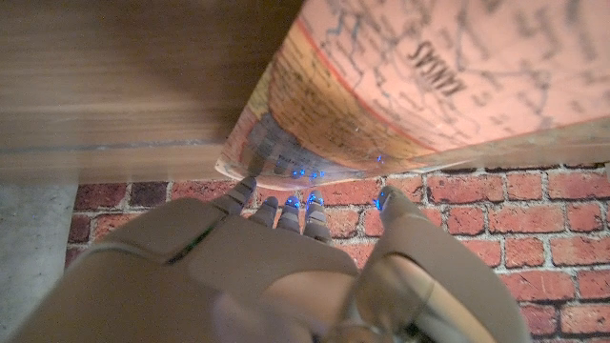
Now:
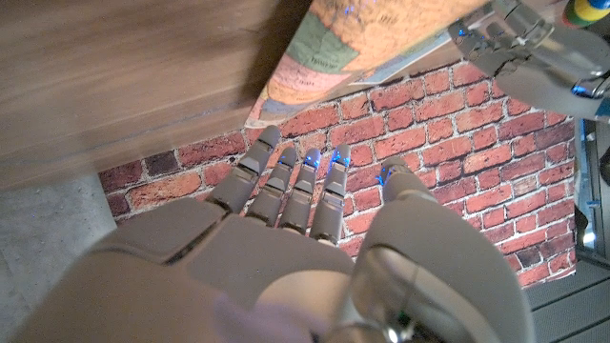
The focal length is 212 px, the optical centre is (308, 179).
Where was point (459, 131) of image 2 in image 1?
[555, 263]
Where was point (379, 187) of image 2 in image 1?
hidden
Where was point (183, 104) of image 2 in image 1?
[130, 118]
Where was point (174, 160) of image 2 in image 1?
[164, 194]
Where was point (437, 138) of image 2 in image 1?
[518, 263]
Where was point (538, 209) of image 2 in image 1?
out of view
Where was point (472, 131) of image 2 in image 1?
[576, 269]
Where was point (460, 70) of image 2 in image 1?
[559, 178]
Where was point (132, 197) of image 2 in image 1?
[97, 225]
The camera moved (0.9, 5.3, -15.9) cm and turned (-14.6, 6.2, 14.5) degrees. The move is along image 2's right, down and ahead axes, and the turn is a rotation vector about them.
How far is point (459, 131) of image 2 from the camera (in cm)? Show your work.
Match in image 1: (555, 263)
Lens distortion: small
Without the rotation = (555, 263) rotated by (14.6, -6.2, -14.5) degrees = (506, 148)
Disparity in x = 506 - 459 = 47 px
Pixels from centre = 506 - 308 = 198 px
Depth = (focal length * move right - pixels from centre * move ahead) / disparity = (212 * 0.9 - 198 * (-15.9)) / 47 = (190.8 - (-3148.2)) / 47 = 3339 / 47 = 71.0 cm
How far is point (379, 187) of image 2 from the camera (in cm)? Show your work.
Match in image 1: hidden, so can't triangulate
Depth ≈ 69.5 cm
